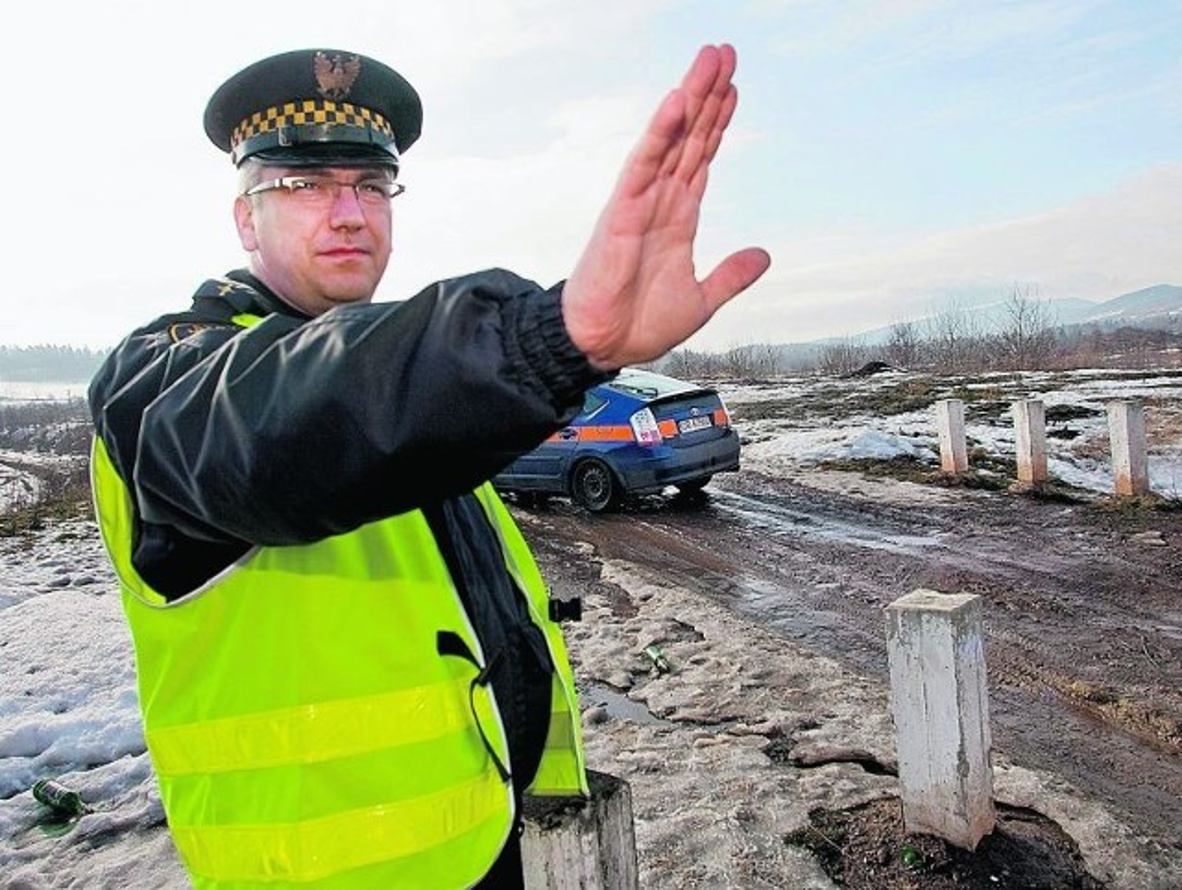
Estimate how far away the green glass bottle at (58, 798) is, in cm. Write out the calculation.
Opposite edges: (33, 784), (91, 812)
Real size: about 27.4 cm
Size in the image = sqrt((91 - 33)^2 + (812 - 784)^2) = 64 px
Focal length: about 890 px
Distance from the camera = focal length * real size / size in the image = 890 * 27.4 / 64 = 381.0 cm
